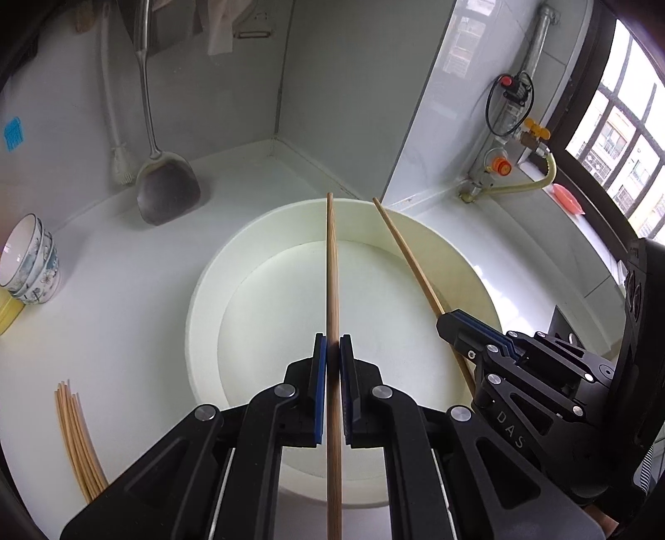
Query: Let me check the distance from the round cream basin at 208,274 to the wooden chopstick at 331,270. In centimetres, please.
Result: ~10.6 cm
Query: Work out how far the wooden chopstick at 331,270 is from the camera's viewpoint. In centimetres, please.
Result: ~16.0 cm
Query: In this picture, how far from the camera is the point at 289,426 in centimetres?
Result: ~6.7 cm
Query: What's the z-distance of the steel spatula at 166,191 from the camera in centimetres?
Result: ~27.9 cm
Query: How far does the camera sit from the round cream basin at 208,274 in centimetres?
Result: ~19.2 cm
